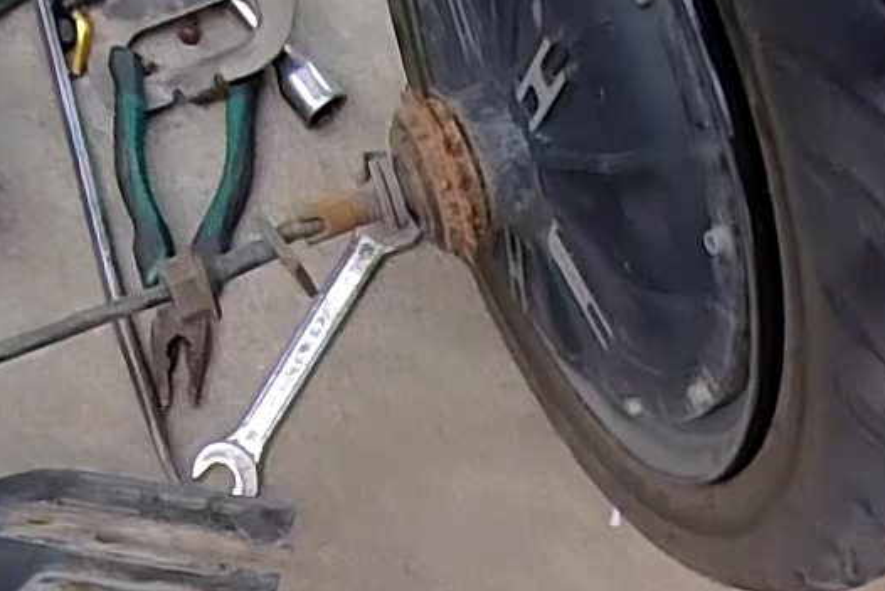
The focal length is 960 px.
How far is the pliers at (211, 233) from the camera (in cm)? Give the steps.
Opposite edges: (116, 49), (195, 405)
True span parallel to the image plane ≈ 19.4 cm
Span in the image = √((195 − 116)² + (405 − 49)²) = 365 px
Distance from the camera = focal length × true span ÷ span in the image = 960 × 19.4 ÷ 365 = 51.0 cm
